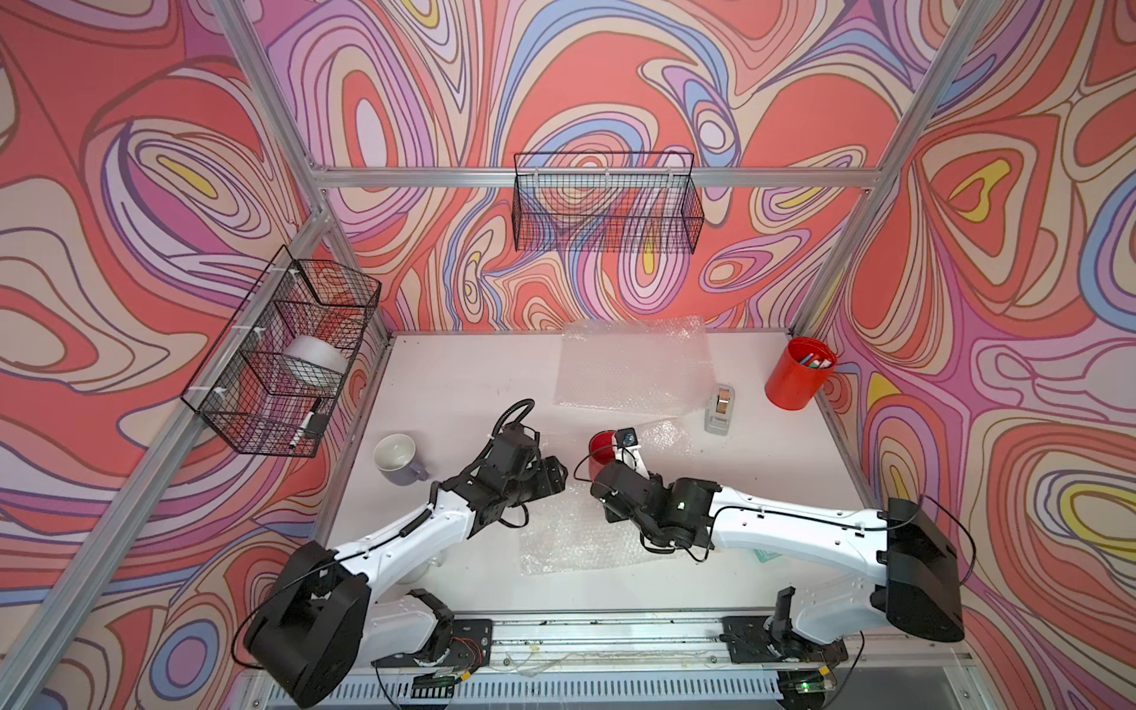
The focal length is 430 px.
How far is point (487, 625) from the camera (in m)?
0.759
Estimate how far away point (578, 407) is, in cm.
105.5
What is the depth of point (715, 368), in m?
1.137
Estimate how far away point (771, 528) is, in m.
0.489
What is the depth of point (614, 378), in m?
1.118
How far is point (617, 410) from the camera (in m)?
1.055
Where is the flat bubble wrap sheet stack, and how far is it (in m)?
(665, 361), 1.147 m
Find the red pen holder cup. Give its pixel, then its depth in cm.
(796, 380), 98.8 cm
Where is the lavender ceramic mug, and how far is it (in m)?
(399, 467), 0.873 m
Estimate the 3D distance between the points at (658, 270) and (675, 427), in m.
0.412
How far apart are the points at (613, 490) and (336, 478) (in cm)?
73.0
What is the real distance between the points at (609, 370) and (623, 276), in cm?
25.0
